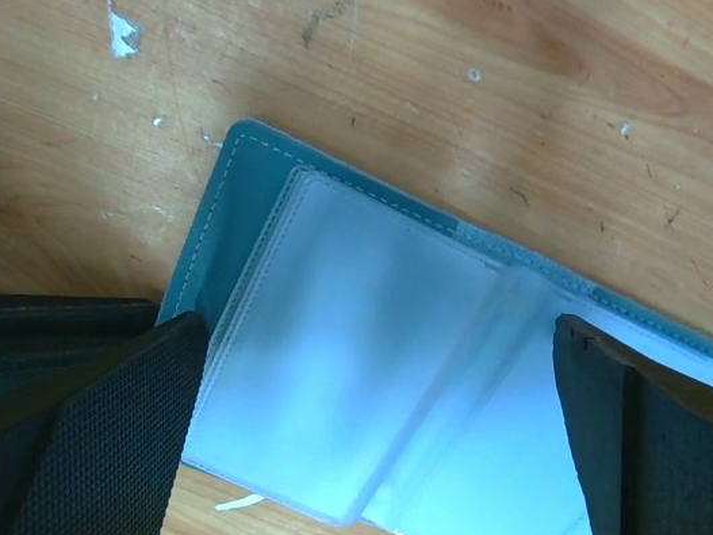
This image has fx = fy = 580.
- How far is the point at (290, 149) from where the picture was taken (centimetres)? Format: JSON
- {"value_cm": 14.3}
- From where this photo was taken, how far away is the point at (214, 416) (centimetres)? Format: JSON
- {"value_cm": 17.0}
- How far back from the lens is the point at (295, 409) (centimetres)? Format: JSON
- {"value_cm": 16.8}
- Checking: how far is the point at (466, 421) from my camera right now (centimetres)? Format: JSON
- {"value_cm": 16.8}
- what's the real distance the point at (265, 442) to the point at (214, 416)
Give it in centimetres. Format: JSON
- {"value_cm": 1.7}
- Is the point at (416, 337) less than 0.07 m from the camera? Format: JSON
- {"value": false}
